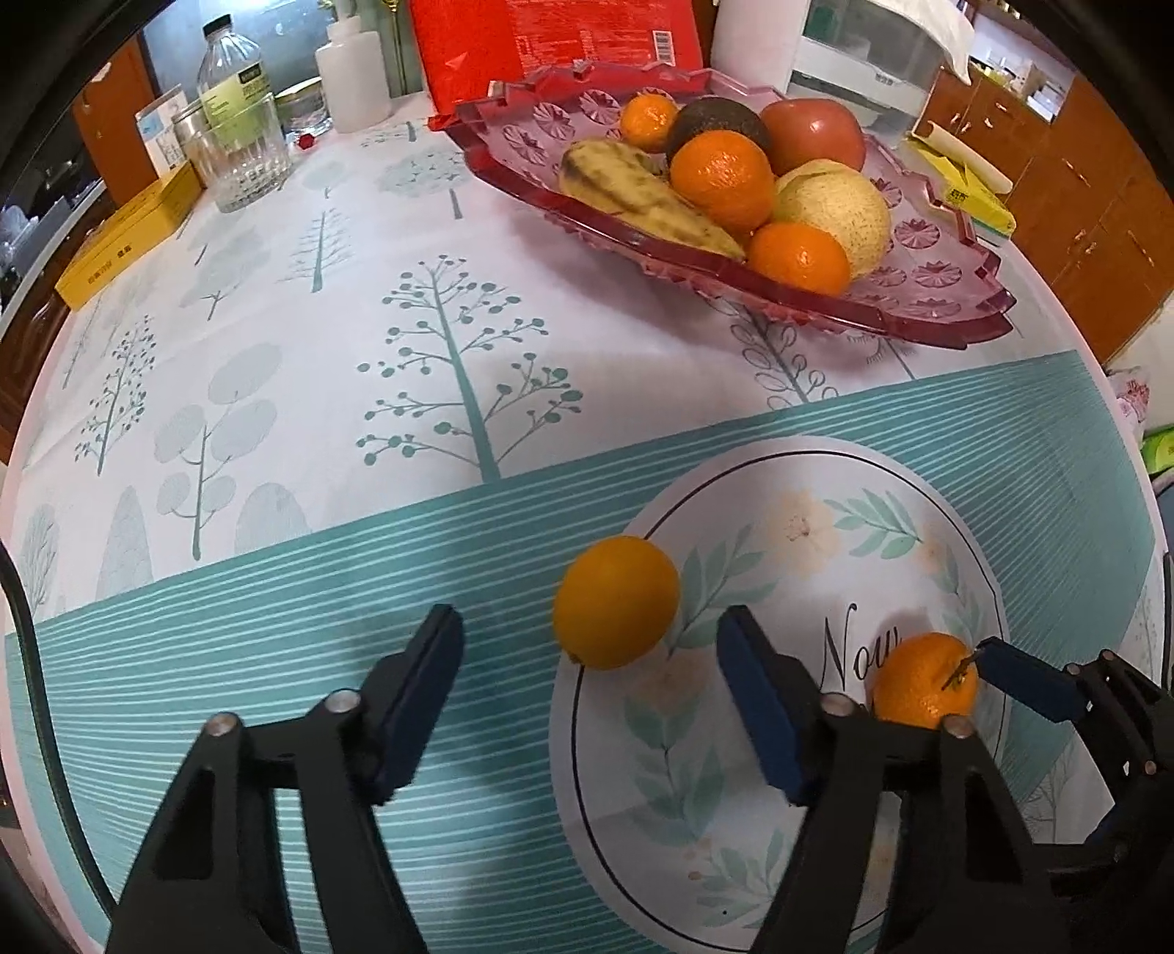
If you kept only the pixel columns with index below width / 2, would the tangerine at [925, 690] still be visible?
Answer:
no
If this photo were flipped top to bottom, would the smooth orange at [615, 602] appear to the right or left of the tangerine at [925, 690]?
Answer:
left
